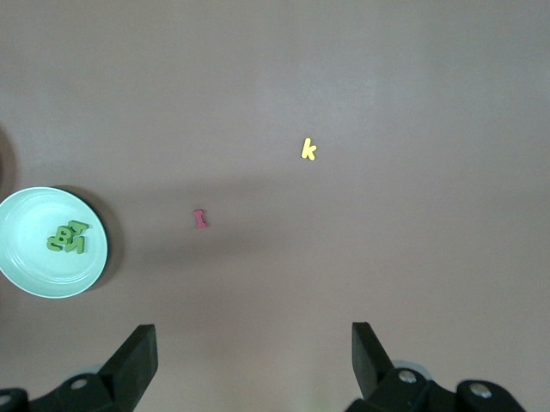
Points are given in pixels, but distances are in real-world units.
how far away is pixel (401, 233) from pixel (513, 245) about 20.8 centimetres
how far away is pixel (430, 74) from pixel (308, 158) about 23.9 centimetres
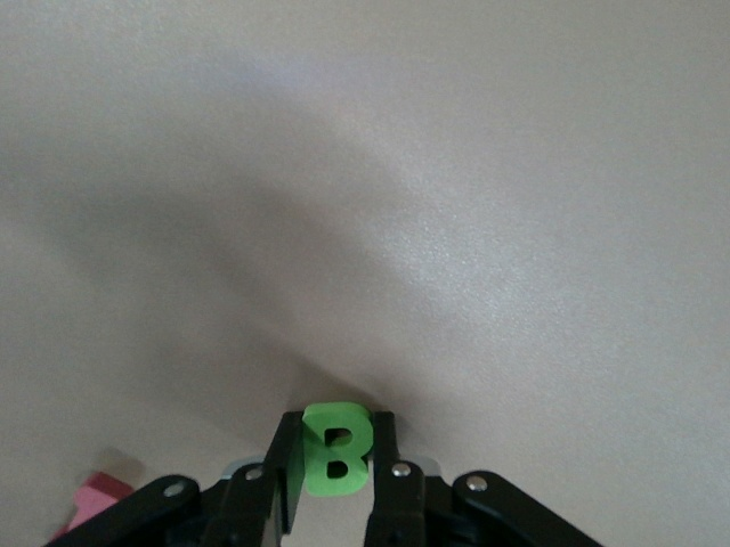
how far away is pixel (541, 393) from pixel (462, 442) about 3.4 centimetres
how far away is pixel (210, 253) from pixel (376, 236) about 5.6 centimetres
